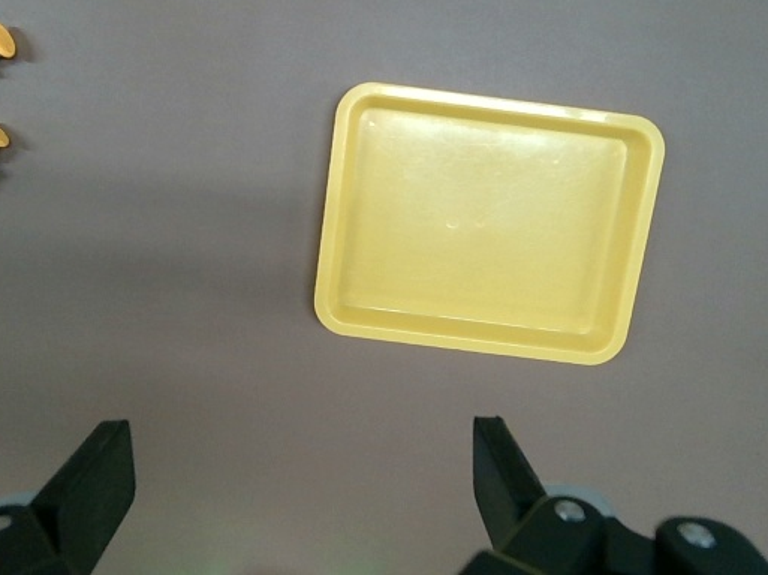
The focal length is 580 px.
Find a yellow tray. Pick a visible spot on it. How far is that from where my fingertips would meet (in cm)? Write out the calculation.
Where the fingertips would meet: at (303, 428), depth ≈ 16.4 cm
Yellow tray: at (490, 219), depth ≈ 61.8 cm
Ahead = object depth - fingertip depth = 61.8 - 16.4 = 45.4 cm
Right of the fingertips ≈ 16.9 cm
Down from the fingertips ≈ -5.8 cm
Total distance = √(ahead² + right² + down²) = √(45.4² + 16.9² + (-5.8)²) = 48.8 cm
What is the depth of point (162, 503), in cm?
67.9
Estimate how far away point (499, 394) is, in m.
0.65
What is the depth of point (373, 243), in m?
0.62
